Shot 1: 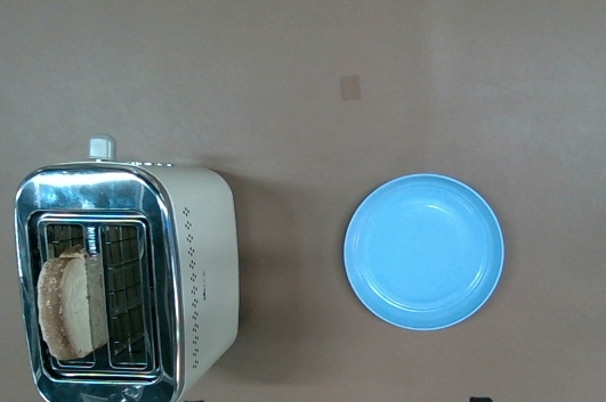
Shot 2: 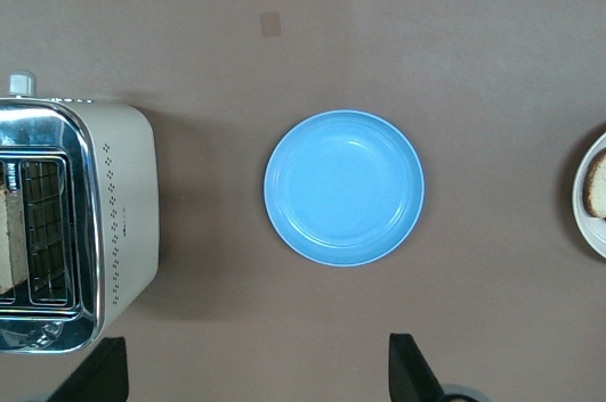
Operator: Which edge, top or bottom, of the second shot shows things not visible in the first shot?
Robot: bottom
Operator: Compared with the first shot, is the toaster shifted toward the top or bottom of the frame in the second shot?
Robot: top
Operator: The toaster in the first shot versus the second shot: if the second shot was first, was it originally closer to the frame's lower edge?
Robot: no
